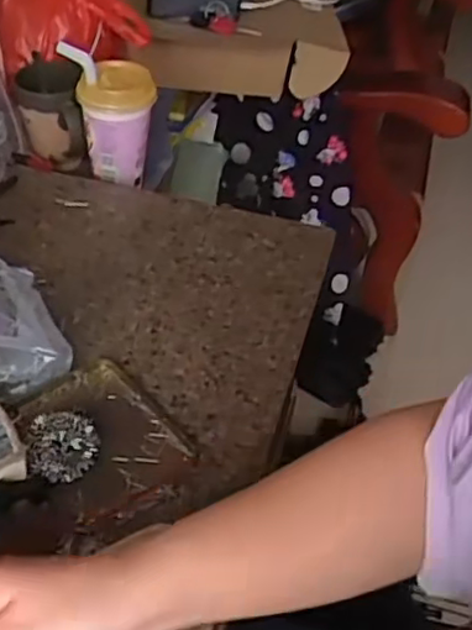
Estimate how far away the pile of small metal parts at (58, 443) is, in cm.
50.9
